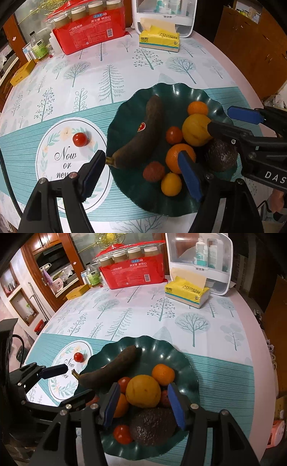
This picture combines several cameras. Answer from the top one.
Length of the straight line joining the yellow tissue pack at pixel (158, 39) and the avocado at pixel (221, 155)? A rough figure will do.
36 cm
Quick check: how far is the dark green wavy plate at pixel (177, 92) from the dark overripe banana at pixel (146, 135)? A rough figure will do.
12 cm
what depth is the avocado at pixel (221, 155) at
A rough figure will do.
14 cm
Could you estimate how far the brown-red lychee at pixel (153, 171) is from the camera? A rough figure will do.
15 cm
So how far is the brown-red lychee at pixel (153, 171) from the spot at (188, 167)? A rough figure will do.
8 cm
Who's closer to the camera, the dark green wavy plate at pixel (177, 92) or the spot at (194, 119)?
The spot at (194, 119)
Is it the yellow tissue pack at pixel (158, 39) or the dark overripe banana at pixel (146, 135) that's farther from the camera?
The yellow tissue pack
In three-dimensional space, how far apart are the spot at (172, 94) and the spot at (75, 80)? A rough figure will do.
27 cm
